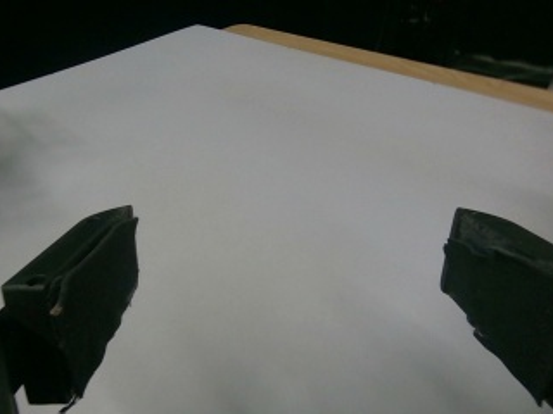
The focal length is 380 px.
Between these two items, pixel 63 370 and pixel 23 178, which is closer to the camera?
pixel 63 370

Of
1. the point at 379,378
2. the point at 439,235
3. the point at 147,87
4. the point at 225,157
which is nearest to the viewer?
the point at 379,378

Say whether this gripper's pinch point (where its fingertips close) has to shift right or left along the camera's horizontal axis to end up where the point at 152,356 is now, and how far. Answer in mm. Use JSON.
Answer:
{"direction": "left", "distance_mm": 63}

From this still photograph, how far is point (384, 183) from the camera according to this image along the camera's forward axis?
0.280 m

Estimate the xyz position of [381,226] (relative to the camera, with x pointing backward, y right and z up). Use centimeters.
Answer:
(-24.8, 6.7, -1.3)

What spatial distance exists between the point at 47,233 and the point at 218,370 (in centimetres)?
16.2

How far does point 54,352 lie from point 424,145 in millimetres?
309

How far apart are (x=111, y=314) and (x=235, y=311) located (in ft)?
0.431

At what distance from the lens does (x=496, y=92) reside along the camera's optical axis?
1.405 ft

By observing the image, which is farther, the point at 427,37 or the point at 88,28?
the point at 427,37

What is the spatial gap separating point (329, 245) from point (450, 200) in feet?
0.310

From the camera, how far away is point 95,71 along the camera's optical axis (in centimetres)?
46.6

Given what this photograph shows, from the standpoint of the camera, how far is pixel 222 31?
22.07 inches

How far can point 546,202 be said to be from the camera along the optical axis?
0.855 feet

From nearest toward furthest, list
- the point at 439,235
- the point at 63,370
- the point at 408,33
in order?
the point at 63,370
the point at 439,235
the point at 408,33

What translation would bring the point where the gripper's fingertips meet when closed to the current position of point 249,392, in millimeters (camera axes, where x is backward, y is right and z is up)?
(-58, -14, -77)

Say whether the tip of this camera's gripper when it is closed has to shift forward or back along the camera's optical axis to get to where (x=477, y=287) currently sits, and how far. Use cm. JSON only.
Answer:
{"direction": "back", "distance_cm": 3.0}

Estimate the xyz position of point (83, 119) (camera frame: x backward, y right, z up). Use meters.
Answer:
(-0.372, -0.199, 0.090)

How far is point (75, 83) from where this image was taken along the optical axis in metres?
0.441

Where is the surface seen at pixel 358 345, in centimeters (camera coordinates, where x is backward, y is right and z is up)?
(-18.7, 4.0, -6.8)

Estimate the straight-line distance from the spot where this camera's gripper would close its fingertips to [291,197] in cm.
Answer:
16.1

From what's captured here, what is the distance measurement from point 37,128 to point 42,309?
380 millimetres

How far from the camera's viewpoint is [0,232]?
254 millimetres

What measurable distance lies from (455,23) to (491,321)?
1921 millimetres

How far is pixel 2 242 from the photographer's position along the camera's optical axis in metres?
0.246

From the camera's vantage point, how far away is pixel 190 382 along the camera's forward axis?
0.174 meters
